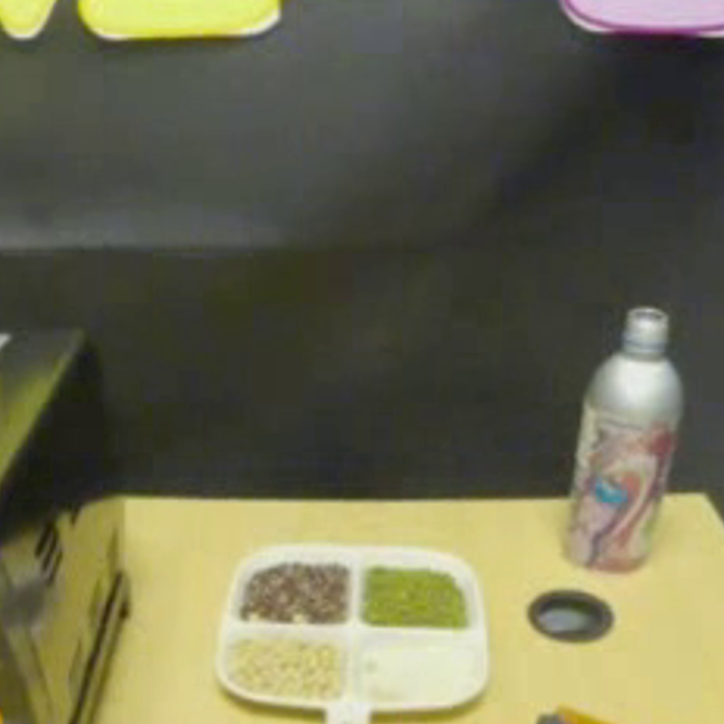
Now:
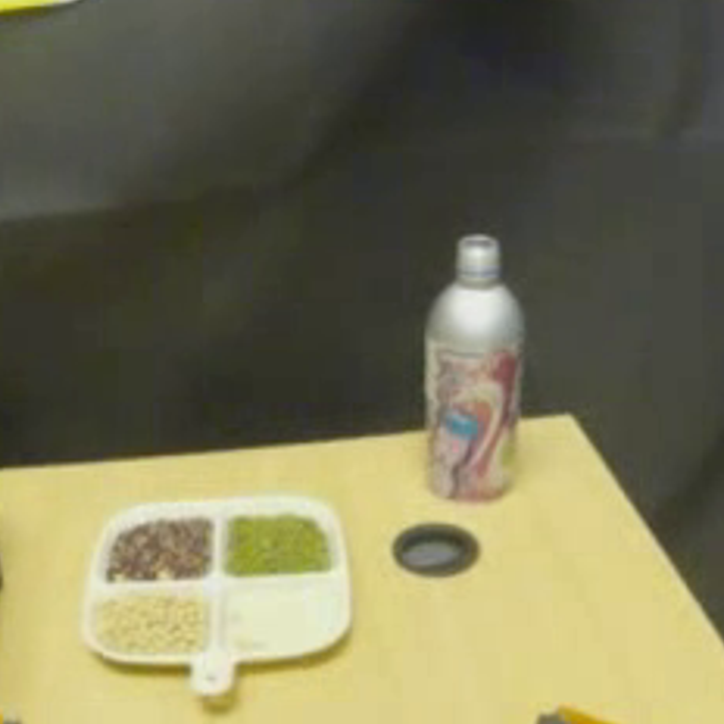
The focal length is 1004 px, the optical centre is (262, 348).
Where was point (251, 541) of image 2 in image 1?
[388, 592]
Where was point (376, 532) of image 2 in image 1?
[512, 593]
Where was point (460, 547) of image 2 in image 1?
[593, 616]
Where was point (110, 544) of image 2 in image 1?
[246, 582]
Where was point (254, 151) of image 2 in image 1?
[425, 201]
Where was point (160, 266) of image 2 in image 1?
[318, 308]
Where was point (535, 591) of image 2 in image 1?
[665, 664]
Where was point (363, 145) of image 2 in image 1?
[533, 204]
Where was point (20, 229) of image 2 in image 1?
[182, 257]
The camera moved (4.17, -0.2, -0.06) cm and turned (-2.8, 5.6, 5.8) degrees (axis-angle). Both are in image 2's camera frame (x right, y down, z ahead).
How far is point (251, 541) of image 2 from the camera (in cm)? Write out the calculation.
Match in image 1: (388, 592)
Lens distortion: too large to triangulate
Estimated depth ≈ 61.2 cm
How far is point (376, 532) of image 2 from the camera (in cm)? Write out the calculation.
Match in image 1: (512, 593)
Lens distortion: too large to triangulate
Estimated depth ≈ 63.6 cm
